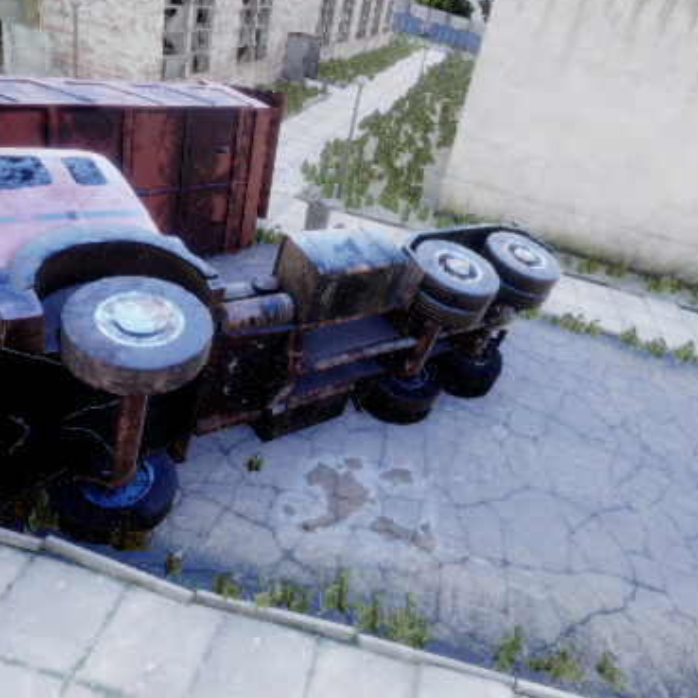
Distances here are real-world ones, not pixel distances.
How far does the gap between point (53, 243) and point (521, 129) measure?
13773 mm

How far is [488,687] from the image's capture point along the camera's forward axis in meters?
6.17

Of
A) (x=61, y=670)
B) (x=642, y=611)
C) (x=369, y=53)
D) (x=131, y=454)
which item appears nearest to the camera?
(x=61, y=670)

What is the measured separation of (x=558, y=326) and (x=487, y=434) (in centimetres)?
495

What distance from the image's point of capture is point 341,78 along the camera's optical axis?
3467 centimetres

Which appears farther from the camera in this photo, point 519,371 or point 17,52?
point 17,52

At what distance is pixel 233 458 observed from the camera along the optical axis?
8256mm

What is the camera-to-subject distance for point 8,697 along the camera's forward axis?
558cm

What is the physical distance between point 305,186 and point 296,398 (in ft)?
34.7

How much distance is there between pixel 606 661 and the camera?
6448mm

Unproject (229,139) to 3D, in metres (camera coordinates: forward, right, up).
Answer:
(11.58, -2.23, 4.04)

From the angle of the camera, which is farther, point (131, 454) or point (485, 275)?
point (485, 275)

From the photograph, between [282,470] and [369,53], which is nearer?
[282,470]

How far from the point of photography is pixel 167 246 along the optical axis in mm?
6323

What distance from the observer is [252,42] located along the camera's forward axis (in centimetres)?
2605

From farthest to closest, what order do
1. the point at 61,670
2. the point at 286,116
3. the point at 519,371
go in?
the point at 286,116, the point at 519,371, the point at 61,670

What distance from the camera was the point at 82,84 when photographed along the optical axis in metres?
10.3

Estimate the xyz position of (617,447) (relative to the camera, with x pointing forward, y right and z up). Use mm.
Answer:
(10014, 4582, -1650)

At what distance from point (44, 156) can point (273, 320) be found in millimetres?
3136

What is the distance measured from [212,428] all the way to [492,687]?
14.0 feet

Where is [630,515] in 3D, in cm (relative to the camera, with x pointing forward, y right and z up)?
(869, 415, -242)

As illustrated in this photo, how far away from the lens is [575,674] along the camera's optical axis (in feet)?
21.0

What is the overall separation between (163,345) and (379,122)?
2302 centimetres
